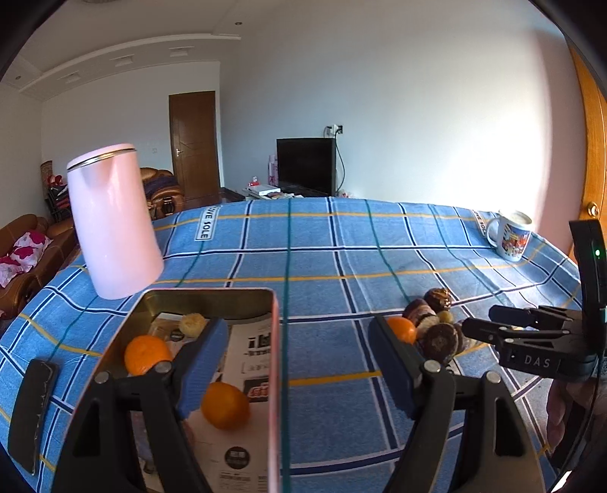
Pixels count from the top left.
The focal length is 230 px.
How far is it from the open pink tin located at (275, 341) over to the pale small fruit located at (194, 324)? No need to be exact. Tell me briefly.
0.10 m
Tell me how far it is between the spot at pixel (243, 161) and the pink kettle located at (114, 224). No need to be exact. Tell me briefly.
3.34 m or so.
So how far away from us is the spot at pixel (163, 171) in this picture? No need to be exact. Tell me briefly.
3.10 m or so.
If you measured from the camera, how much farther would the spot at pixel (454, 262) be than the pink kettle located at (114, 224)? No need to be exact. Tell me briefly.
About 0.11 m.
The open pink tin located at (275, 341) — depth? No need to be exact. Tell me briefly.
Maybe 0.17 m.
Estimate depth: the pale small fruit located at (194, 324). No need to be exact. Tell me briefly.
Somewhere near 0.21 m.
